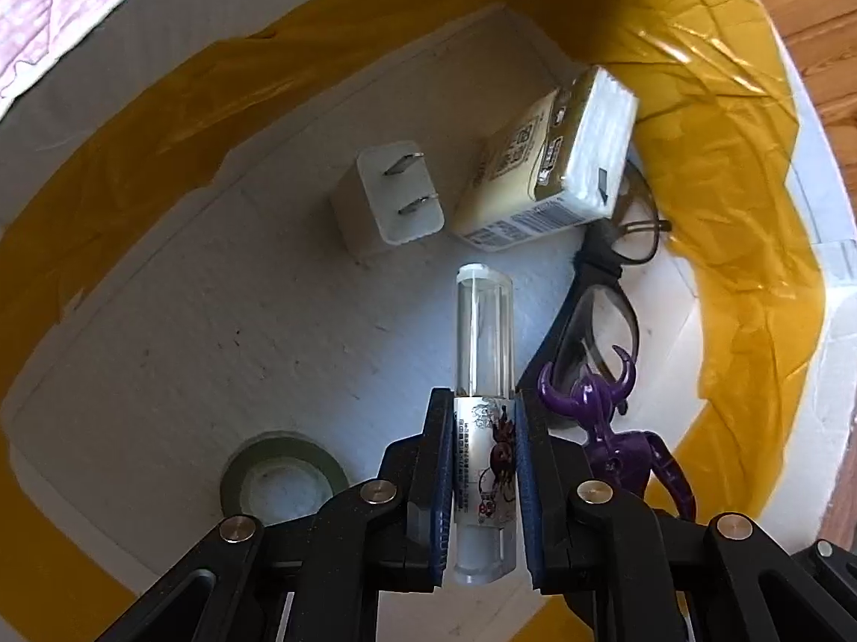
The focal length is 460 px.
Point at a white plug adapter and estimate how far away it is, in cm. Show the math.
Location: (386, 206)
Edges: (365, 148), (400, 244)
Apparent size = √((400 - 365)² + (244 - 148)²) = 102 px
True size ≈ 3.1 cm
Depth = focal length · true size / apparent size = 460 · 3.1 / 102 = 14.0 cm
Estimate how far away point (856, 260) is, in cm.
17.6
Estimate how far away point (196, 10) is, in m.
0.053
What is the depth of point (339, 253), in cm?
16.5
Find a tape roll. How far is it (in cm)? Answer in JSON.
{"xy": [280, 472], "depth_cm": 14.0}
